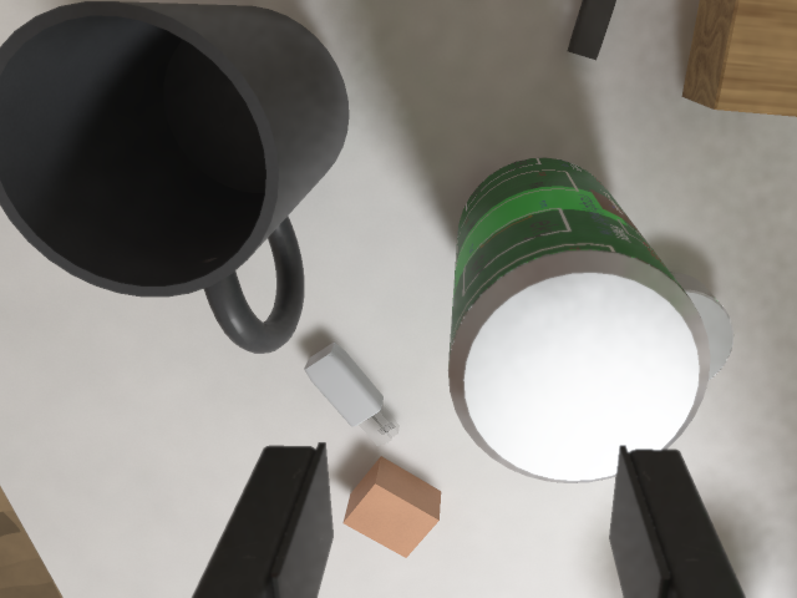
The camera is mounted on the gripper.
gripper nearer the can at pixel (567, 328) vs the mug = can
Tool tip up/down in camera frame to point (732, 496) = down
the plug at pixel (351, 393) left or right of hand = left
the cube at pixel (770, 55) alignment move from the tool axis (mm) = 94 right, 69 up
the block at pixel (392, 507) sideways correction (mm) = 37 left
point (40, 31) fingertip range (mm) = 139
